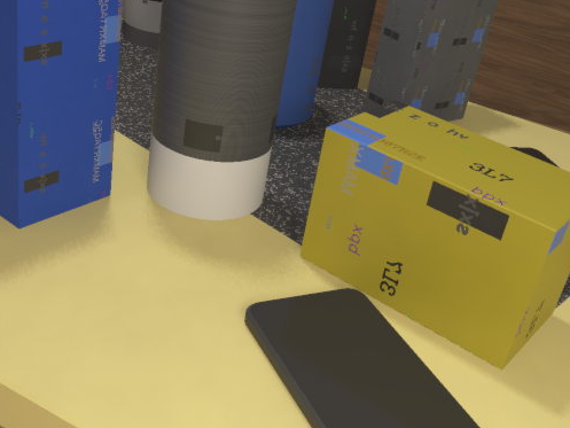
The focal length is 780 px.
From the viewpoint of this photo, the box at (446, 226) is 15.4 in away.
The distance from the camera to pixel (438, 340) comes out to 16.2 in.
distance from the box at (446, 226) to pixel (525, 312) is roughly 2.2 in
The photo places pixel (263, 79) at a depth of 17.4 in.
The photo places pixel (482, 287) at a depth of 15.3 in.
